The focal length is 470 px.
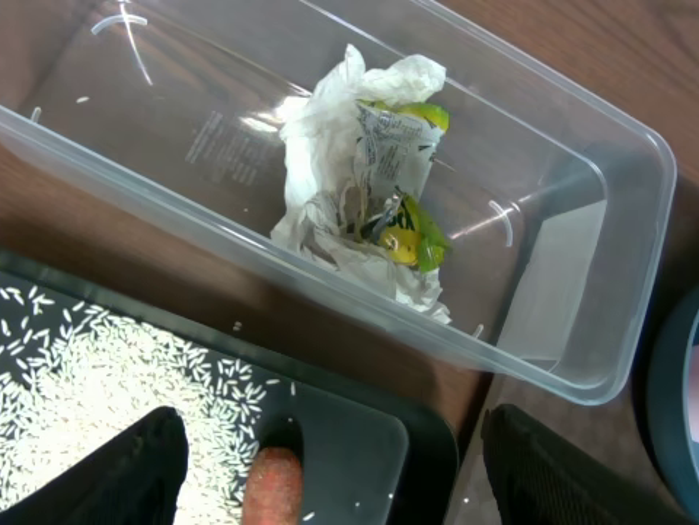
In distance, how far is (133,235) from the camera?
249 millimetres

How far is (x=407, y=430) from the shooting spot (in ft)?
0.860

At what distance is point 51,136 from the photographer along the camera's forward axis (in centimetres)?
15.6

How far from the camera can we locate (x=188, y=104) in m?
0.269

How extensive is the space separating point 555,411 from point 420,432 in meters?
0.094

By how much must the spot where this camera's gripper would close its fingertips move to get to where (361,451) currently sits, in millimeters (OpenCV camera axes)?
(11, 68, 160)

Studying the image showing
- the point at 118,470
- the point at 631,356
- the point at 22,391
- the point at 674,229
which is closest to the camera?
the point at 118,470

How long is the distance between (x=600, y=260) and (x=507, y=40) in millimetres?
191

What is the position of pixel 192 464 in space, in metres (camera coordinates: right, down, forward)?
(-0.079, 0.101, 0.233)

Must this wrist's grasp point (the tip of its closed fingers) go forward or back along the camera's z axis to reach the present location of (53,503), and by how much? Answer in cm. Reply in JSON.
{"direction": "back", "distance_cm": 3.7}

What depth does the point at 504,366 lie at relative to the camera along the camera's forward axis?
0.184 metres

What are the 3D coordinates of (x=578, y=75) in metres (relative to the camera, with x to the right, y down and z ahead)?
(0.167, -0.137, 0.350)

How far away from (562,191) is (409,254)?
0.103 meters

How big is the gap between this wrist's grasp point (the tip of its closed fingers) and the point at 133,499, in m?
0.037

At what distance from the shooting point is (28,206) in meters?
0.239

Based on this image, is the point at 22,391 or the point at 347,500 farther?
the point at 347,500

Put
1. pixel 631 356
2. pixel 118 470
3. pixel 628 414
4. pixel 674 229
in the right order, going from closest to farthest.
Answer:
pixel 118 470 < pixel 631 356 < pixel 628 414 < pixel 674 229

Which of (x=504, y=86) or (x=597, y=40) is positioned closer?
(x=504, y=86)

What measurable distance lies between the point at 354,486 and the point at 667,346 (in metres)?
0.198

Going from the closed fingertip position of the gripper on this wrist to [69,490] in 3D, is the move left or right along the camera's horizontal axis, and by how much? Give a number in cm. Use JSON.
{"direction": "left", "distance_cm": 3.2}

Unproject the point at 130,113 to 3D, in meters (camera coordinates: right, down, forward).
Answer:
(-0.124, -0.084, 0.260)

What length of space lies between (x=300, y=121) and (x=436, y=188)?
3.77 inches

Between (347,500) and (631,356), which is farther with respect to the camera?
(347,500)

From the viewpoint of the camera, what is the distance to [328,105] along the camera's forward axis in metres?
0.247

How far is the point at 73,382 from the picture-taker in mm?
226

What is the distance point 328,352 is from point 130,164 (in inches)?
5.93

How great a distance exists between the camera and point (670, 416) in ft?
0.889
